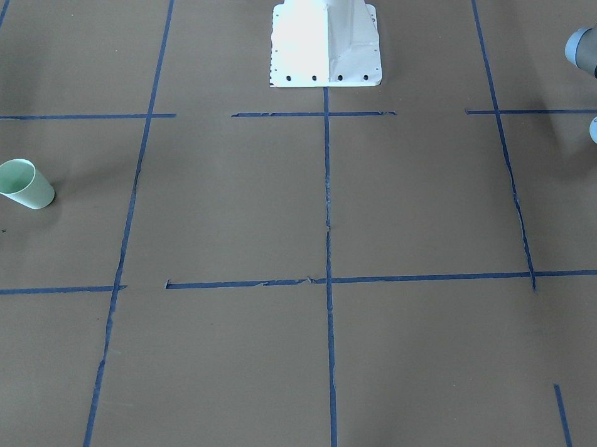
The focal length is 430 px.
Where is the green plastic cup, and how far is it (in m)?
(19, 179), 0.850 m
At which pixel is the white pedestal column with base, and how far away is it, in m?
(314, 43), 0.995 m
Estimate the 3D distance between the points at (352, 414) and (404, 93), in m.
0.710
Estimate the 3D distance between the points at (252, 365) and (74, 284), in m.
0.371
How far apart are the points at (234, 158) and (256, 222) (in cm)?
16.4
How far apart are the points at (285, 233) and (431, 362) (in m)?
0.374
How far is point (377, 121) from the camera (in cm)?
99.3
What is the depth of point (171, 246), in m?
0.851
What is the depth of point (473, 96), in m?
1.035
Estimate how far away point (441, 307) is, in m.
0.821
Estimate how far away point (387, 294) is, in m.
0.828
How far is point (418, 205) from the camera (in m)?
0.915
